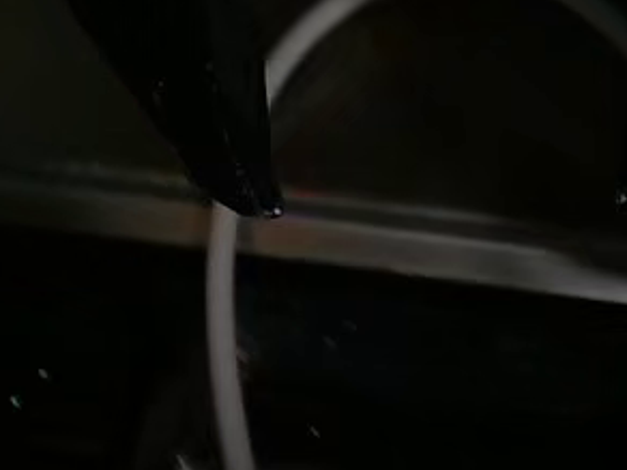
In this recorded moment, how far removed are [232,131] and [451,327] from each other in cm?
31.4

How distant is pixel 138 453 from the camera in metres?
0.340

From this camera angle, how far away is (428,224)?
0.372 meters

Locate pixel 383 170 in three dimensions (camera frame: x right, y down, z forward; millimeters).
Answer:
(31, -28, 381)

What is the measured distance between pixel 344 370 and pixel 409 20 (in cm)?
16.9

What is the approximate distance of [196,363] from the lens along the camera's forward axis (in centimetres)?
36.1

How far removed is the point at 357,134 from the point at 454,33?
65 millimetres

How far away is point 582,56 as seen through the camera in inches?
14.81

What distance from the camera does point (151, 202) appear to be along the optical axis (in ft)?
1.269

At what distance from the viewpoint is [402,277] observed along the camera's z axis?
37.8cm

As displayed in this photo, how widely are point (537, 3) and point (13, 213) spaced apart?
253 mm

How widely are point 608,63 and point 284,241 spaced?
16.1 cm

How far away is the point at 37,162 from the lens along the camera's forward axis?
0.396 metres

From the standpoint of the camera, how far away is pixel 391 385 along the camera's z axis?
1.378 ft

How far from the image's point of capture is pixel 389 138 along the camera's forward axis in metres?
0.384

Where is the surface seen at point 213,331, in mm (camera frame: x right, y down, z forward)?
(-40, 39, 344)

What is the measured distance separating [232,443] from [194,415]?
3.7 cm

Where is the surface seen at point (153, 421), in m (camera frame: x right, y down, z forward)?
(-0.064, 0.075, 0.344)
